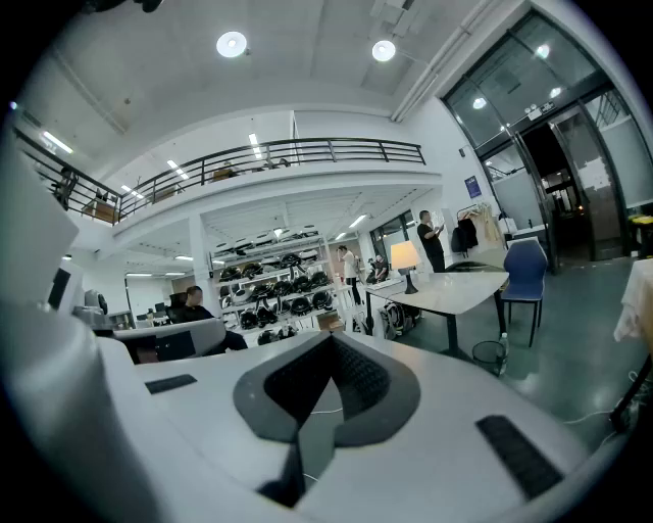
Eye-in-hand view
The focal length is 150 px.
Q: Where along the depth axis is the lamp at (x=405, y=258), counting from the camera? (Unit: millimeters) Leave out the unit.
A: 957
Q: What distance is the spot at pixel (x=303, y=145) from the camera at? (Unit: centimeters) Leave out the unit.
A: 275.7
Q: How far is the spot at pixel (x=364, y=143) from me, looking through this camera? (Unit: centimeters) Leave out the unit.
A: 307.7
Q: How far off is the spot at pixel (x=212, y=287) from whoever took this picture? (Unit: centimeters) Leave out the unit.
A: 208.3
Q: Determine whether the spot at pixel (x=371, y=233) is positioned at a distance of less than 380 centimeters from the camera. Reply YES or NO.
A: NO
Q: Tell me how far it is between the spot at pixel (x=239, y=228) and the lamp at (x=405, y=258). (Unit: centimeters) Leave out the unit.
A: 419.2
